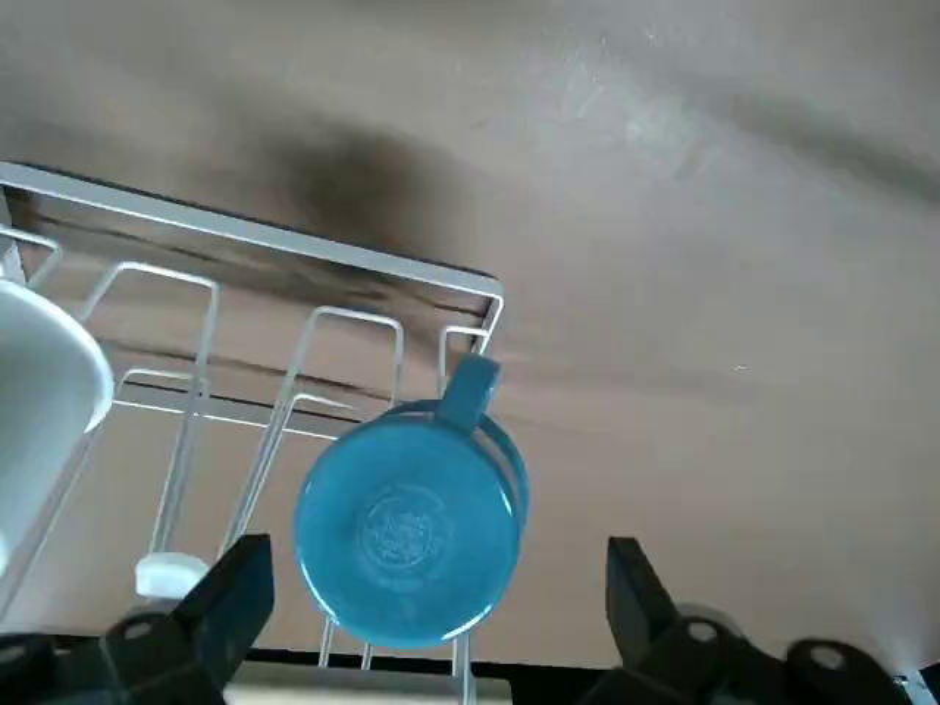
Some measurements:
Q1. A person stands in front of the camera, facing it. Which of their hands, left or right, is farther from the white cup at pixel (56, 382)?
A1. left

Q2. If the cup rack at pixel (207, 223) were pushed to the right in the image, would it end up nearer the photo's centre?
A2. yes

